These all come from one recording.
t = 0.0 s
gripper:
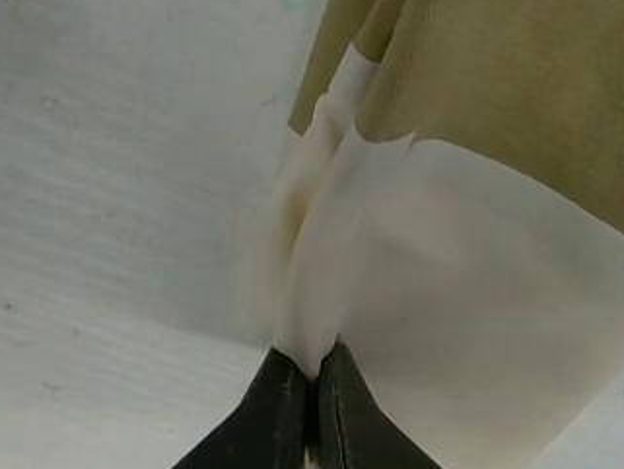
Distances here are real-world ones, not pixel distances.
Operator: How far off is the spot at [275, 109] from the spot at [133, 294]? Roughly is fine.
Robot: My estimate is 6 cm.
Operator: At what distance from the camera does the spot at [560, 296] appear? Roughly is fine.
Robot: Its depth is about 15 cm.
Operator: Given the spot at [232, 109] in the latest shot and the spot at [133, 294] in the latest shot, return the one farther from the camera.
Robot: I think the spot at [133, 294] in the latest shot.
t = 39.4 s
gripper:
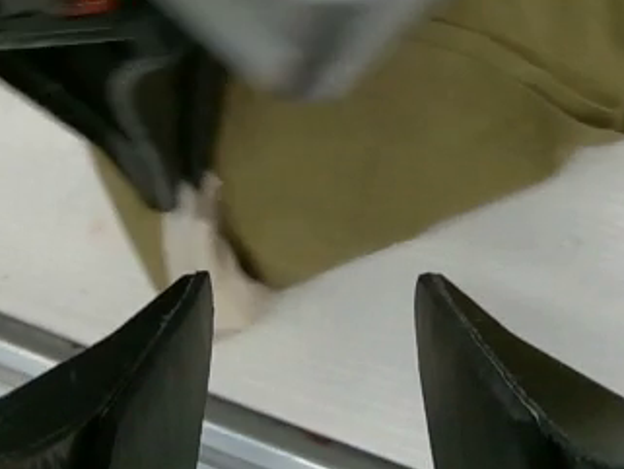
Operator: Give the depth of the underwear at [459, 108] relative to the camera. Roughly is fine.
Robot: It's 23 cm away.
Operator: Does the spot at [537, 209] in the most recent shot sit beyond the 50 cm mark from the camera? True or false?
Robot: False.
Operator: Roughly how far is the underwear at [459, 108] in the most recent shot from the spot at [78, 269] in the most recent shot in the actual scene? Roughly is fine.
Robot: Around 15 cm, point to point.
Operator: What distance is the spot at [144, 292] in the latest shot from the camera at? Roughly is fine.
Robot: 29 cm.
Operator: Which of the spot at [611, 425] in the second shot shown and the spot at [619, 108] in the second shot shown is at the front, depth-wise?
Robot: The spot at [611, 425] in the second shot shown, I think.
